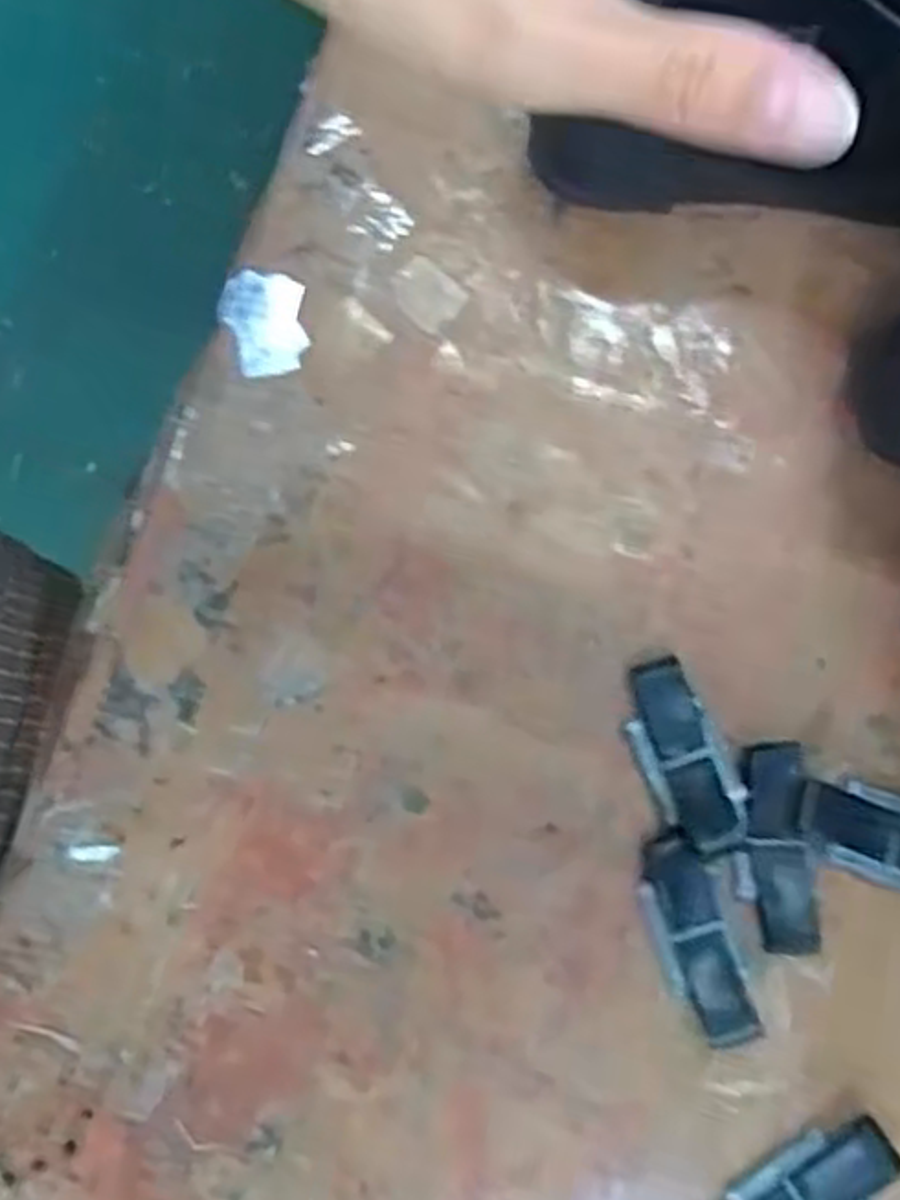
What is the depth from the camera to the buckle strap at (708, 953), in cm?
39.5
